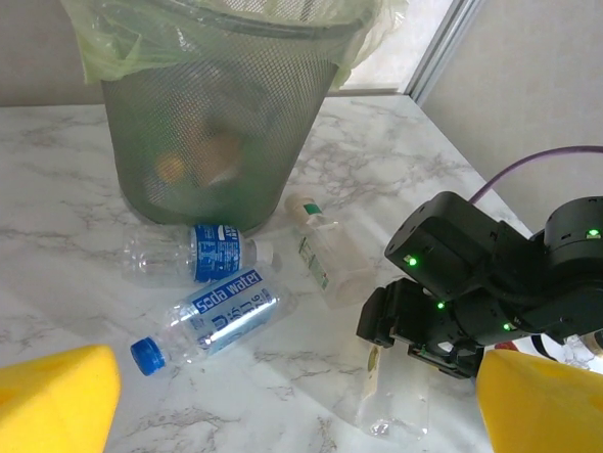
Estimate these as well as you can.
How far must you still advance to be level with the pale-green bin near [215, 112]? 11.1 in forward.
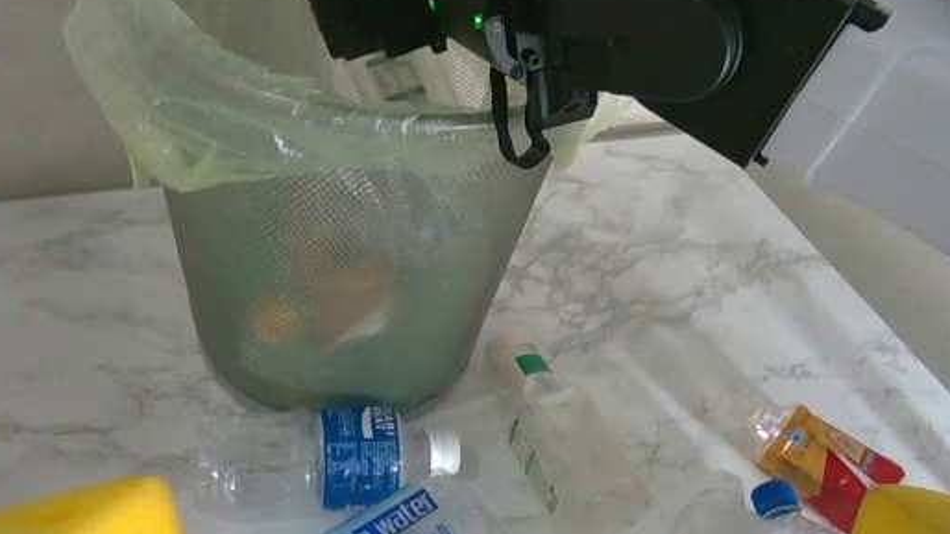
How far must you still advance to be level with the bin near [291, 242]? 10.4 in forward.
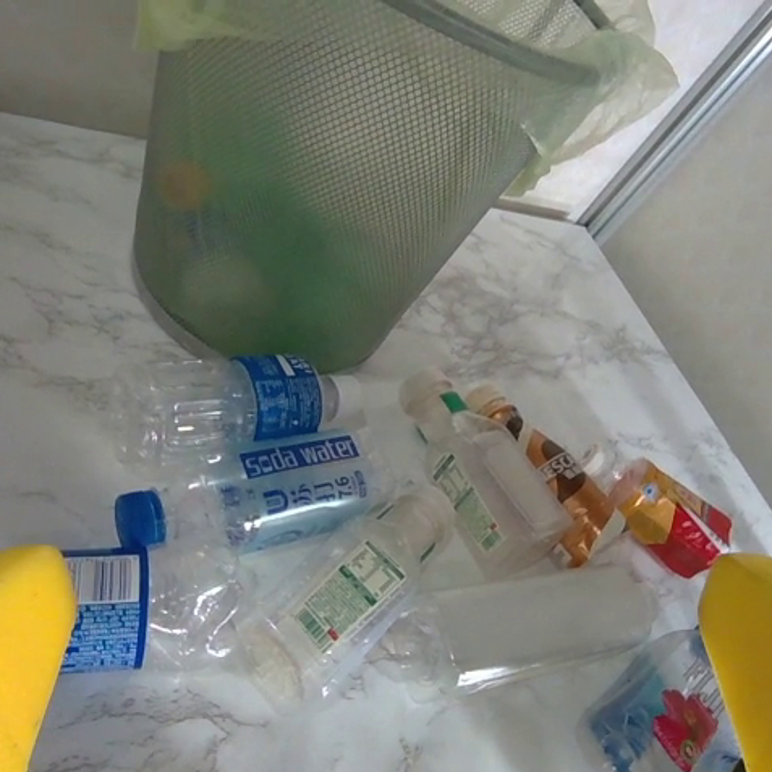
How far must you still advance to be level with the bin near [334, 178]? 10.3 in forward.
